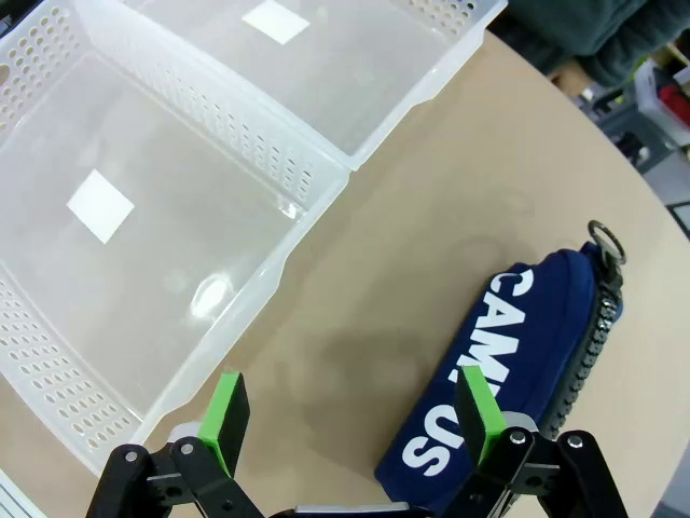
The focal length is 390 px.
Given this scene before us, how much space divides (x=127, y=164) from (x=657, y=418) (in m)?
0.543

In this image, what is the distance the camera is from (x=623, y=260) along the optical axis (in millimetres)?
231

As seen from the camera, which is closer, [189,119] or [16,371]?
[16,371]

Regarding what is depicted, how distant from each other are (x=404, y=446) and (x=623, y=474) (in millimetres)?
262

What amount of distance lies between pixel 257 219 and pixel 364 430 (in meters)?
0.161

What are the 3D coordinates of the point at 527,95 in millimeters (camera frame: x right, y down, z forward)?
(170, -159, 318)

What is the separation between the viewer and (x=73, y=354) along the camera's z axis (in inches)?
8.77

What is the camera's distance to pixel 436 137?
0.294 m

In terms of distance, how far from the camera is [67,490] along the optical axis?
0.676 ft

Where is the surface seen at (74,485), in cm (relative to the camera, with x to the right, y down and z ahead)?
(-20.4, 16.5, 20.8)

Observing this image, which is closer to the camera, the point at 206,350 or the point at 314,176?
the point at 206,350

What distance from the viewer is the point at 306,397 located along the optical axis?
0.249 metres

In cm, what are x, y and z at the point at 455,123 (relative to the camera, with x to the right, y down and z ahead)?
(8.9, -11.5, 29.9)

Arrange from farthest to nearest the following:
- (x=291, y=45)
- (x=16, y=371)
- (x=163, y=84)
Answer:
(x=291, y=45) → (x=163, y=84) → (x=16, y=371)

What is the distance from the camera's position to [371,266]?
27.0cm

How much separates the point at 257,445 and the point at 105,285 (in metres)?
0.151

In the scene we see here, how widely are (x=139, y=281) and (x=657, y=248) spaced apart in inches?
18.80

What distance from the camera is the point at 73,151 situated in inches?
9.62

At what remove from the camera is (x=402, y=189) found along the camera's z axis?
0.925ft

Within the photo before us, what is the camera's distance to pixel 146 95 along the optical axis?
0.854 feet

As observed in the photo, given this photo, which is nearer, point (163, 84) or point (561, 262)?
point (561, 262)

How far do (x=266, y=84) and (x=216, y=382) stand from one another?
0.220 metres

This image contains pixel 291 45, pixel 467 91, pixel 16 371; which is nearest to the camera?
pixel 16 371
